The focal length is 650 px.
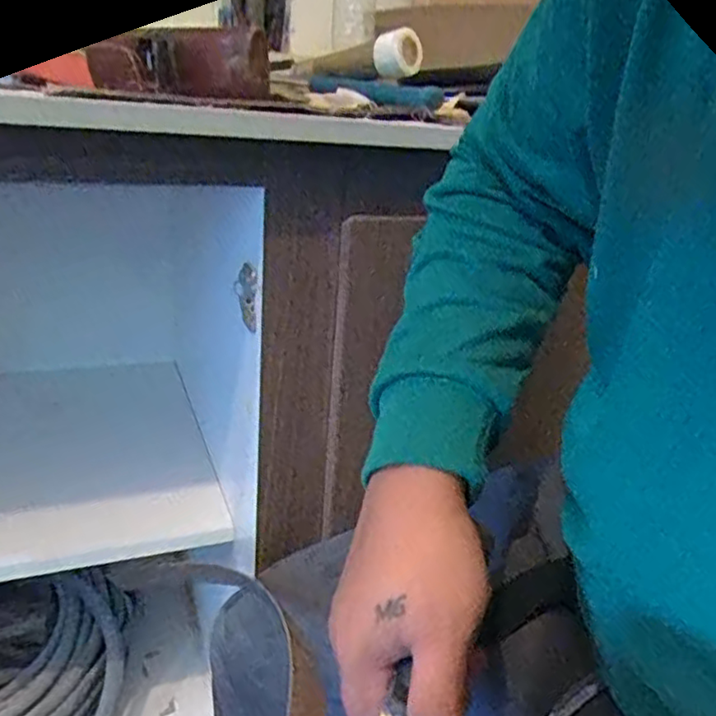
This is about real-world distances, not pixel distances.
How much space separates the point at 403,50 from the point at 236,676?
1.659 feet

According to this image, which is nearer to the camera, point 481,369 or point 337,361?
point 481,369

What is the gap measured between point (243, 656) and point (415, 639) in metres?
0.275

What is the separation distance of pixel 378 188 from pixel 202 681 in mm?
801

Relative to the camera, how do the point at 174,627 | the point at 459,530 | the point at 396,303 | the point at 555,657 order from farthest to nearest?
the point at 174,627 > the point at 396,303 > the point at 555,657 > the point at 459,530

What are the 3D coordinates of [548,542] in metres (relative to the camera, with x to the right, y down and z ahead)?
(0.132, 0.128, 0.450)

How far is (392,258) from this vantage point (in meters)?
0.519

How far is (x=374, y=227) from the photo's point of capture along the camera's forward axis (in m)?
0.496

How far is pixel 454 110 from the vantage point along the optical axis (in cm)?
53.8

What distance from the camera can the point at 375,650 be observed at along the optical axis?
0.290 metres

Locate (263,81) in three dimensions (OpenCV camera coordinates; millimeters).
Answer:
(-68, -199, 468)

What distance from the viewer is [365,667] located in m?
0.296

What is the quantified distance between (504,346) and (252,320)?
0.768ft

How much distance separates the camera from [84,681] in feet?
2.619

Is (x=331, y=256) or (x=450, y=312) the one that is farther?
(x=331, y=256)

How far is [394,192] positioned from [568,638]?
1.086ft

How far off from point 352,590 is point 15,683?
0.681 meters

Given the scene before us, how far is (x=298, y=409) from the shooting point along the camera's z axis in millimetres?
538

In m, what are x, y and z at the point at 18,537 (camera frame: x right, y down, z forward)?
(-0.350, 0.185, 0.670)

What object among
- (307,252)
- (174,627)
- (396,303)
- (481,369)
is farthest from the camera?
(174,627)

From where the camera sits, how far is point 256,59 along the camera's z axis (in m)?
0.457

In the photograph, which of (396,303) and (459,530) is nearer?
(459,530)

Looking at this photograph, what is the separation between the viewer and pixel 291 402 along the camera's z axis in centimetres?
53.3
